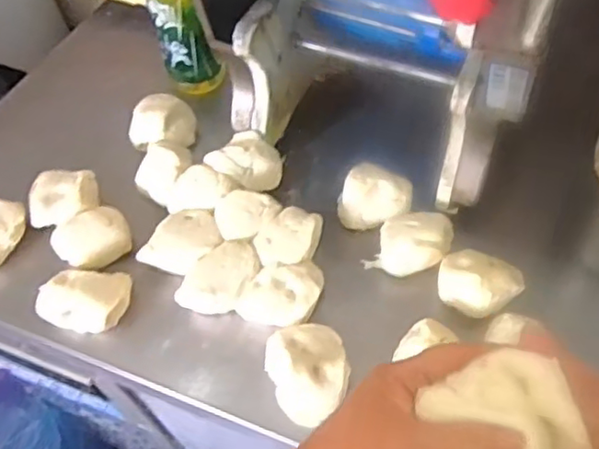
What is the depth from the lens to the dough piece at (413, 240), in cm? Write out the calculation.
Edges: (362, 261), (453, 230)
Actual size across the view ≈ 10.0 cm
Apparent size = √((453 − 362)² + (261 − 230)²) = 96 px
Focal length ≈ 620 px
Distance from the camera = focal length × actual size / apparent size = 620 × 10.0 / 96 = 64.6 cm
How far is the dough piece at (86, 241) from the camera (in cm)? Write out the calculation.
Edges: (60, 258), (126, 220)
Actual size across the view ≈ 7.9 cm
Apparent size = √((126 − 60)² + (258 − 220)²) = 76 px
Distance from the camera = focal length × actual size / apparent size = 620 × 7.9 / 76 = 64.4 cm
